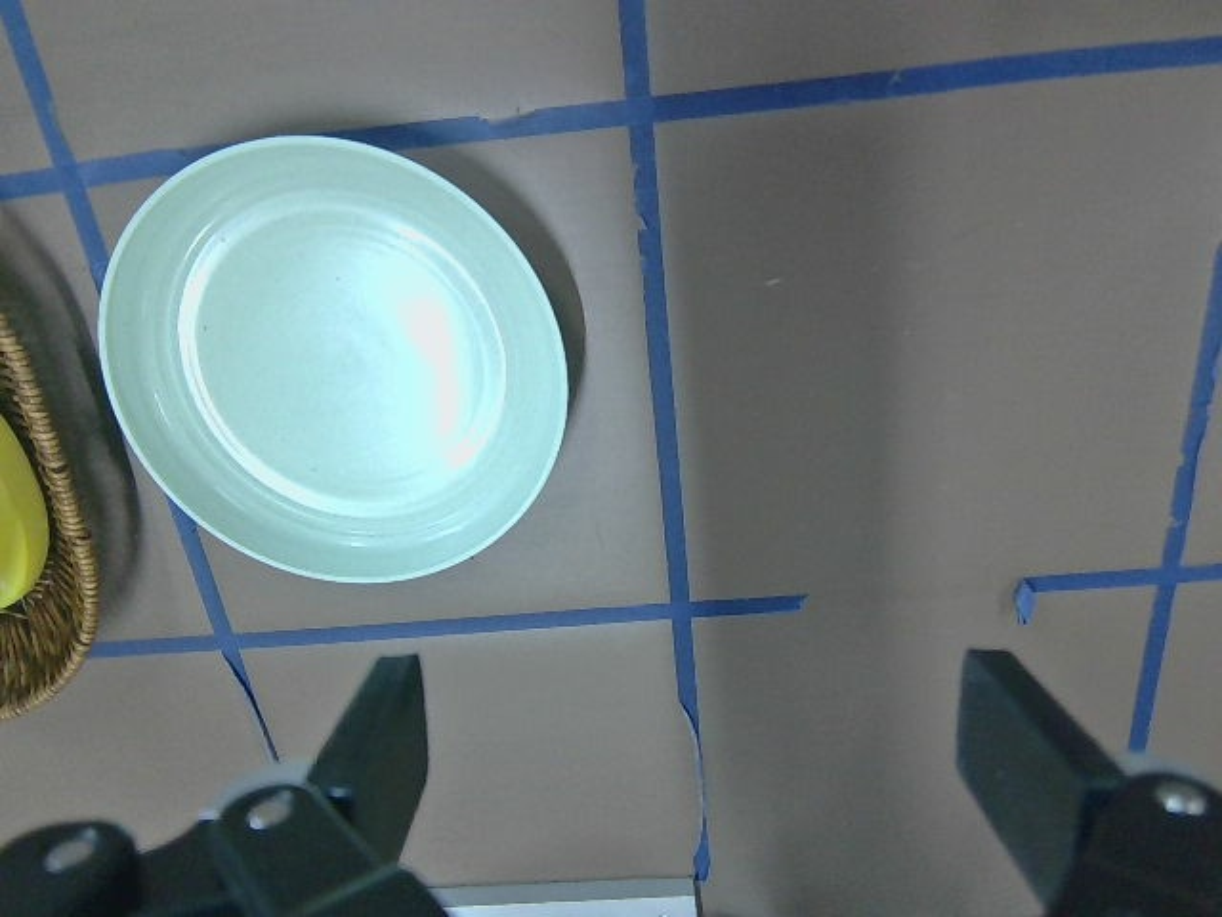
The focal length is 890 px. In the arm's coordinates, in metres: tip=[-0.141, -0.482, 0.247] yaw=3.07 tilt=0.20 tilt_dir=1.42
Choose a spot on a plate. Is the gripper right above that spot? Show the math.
Plate: at (329, 339)
Spot straight below the gripper: (673, 318)
Gap right in the picture ≈ -0.148 m
Gap up in the picture ≈ -0.006 m
Picture right, in the arm's axes = (cos(yaw), sin(yaw)) = (cos(3.07), sin(3.07)) = (-0.997, 0.072)
Picture up, in the arm's axes = (-sin(yaw), cos(yaw)) = (-0.072, -0.997)
Move = gap right · picture right + gap up · picture up = -0.148 · (-0.997, 0.072) + (-0.006) · (-0.072, -0.997) = (0.148, -0.005) m
New position = tip + move = (-0.141, -0.482) + (0.148, -0.005) = (0.007, -0.487) m
Distance to move = √(0.148² + (-0.005)²) = 0.148 m
Lined up (within 0.02 m)? 0.148 ≥ 0.02, so no
